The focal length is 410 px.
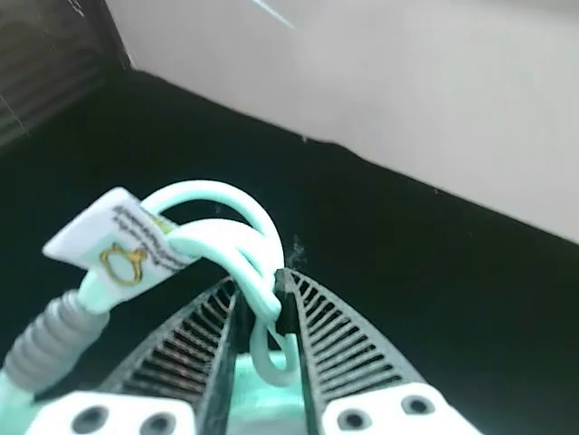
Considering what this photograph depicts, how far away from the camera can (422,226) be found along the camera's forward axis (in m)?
0.42

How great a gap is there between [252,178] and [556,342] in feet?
1.12

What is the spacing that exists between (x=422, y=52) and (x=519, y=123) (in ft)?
0.34

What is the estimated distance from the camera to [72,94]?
24.44 inches

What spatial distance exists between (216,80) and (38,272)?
1.011 ft

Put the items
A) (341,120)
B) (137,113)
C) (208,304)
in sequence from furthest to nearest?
1. (137,113)
2. (341,120)
3. (208,304)

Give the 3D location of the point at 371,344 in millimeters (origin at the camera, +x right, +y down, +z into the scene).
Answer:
(17, 30, 96)

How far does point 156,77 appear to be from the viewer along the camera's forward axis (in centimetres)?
62.8

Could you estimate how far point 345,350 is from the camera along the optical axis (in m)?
0.10

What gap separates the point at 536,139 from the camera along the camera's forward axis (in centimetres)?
35.2

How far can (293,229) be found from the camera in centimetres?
42.9

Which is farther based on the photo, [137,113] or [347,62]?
[137,113]

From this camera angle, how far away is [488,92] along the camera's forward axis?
34.4cm

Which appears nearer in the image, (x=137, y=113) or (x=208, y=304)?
(x=208, y=304)

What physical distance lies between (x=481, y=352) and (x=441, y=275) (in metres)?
0.08

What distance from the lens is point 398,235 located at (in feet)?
1.37

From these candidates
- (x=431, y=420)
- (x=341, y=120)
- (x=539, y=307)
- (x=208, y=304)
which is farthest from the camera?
(x=341, y=120)

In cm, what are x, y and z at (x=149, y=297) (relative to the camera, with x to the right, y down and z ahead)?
(-14.5, 7.7, 39.7)

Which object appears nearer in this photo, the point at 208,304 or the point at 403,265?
the point at 208,304

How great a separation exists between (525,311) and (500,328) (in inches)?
1.20

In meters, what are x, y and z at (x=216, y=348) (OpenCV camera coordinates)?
(-0.020, 0.032, 0.100)

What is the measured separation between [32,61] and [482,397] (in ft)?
2.18

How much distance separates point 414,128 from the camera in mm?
413
